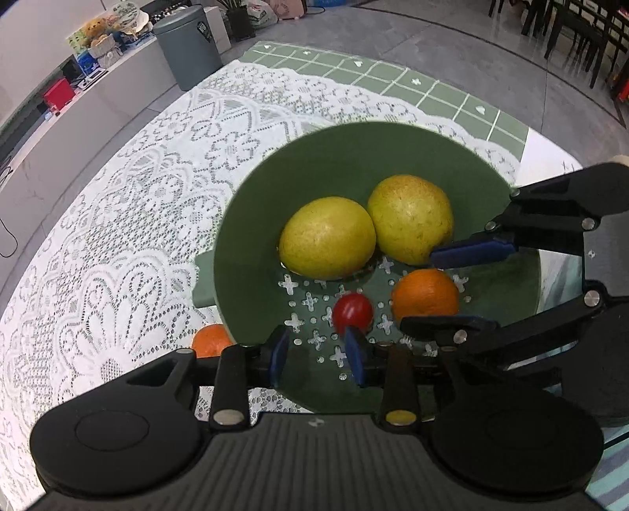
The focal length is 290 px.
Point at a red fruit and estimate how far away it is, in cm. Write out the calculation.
Position in the image: (352, 309)
Opposite edges: (332, 316), (372, 311)
Size in the image = sqrt((372 - 332)**2 + (316 - 311)**2) = 40 px
Physical size ~ 2.7 cm
Depth = focal length * physical size / size in the image = 290 * 2.7 / 40 = 19.6 cm
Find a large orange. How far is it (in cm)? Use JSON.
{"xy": [427, 291], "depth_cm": 16.6}
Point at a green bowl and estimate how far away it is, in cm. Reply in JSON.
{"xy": [243, 277], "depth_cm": 17.9}
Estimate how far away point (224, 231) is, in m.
0.170
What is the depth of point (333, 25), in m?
1.357
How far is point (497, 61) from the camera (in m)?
1.095
